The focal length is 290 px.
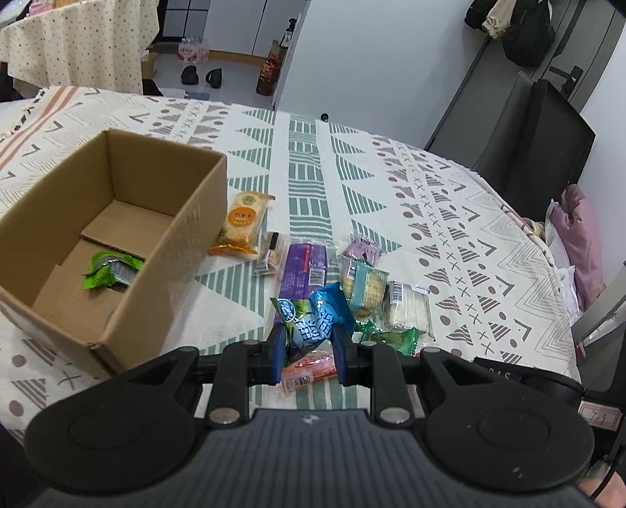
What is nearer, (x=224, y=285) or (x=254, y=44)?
(x=224, y=285)

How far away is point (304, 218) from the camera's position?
0.379 metres

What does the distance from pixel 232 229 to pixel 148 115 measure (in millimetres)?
385

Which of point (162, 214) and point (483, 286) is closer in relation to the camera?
point (162, 214)

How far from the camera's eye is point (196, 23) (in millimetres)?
2074

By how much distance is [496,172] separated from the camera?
25.47 inches

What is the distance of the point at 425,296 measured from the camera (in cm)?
30.9

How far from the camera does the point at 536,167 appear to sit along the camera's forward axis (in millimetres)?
567

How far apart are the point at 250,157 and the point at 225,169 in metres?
0.206

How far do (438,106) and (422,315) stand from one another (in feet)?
5.188

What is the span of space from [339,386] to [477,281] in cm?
28.7

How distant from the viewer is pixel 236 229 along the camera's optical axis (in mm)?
300

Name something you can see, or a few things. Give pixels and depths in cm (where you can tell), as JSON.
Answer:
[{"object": "dark monitor", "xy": [547, 136]}, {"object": "open cardboard box", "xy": [195, 219], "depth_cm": 21.0}, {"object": "orange cracker pack", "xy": [241, 224], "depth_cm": 30.5}, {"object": "pink-red packet", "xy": [308, 369], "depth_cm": 23.0}, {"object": "patterned cloth", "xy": [449, 219], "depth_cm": 47.5}, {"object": "green packet", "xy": [112, 269], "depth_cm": 21.8}]

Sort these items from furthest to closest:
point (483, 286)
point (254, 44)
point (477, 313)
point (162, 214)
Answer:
1. point (254, 44)
2. point (483, 286)
3. point (477, 313)
4. point (162, 214)

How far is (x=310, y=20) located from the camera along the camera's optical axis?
1.037m

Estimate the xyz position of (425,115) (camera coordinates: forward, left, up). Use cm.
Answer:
(144.4, -67.3, 84.7)

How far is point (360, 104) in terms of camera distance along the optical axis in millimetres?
1415

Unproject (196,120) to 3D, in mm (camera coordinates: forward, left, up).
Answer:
(478, 214, 268)
